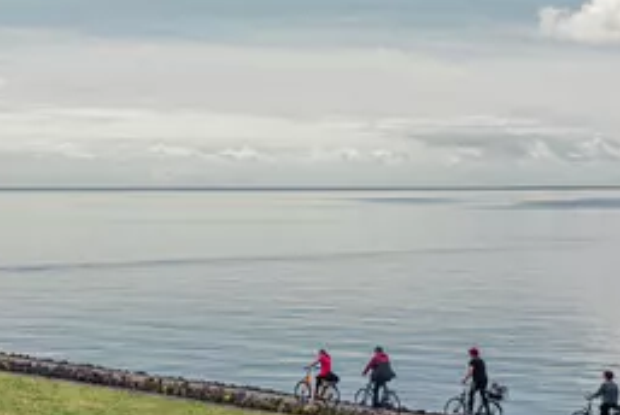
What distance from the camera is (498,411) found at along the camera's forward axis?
56.2 meters

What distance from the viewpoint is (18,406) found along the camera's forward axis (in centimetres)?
4337

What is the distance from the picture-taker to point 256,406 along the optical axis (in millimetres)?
51680

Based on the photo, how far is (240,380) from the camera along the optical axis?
69.8 meters

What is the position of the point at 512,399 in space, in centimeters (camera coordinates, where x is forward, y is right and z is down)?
(6645, 1014, 963)

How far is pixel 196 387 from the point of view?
55.6 m

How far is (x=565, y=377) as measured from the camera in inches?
2935

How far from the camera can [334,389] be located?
56.3m

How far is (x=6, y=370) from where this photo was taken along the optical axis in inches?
2383

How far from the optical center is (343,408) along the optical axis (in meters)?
50.7

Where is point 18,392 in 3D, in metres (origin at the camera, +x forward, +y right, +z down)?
(48.14, -10.75, 6.81)
